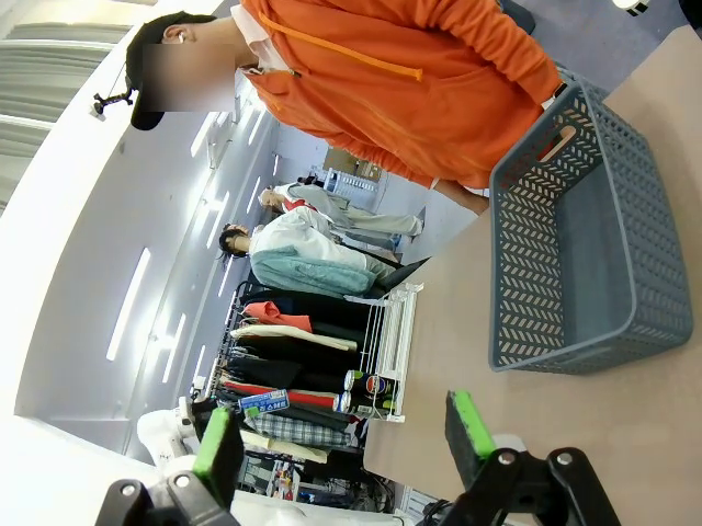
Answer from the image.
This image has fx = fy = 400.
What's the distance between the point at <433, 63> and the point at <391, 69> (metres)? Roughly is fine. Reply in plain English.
It's about 0.07 meters.
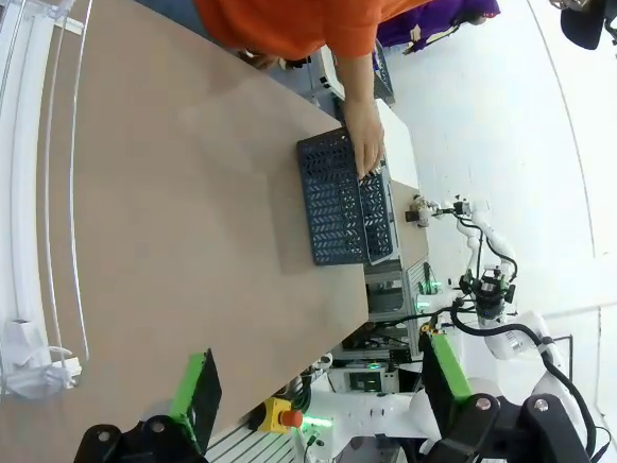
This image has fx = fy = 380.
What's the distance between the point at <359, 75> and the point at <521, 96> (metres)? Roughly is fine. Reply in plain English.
It's about 4.48 meters.
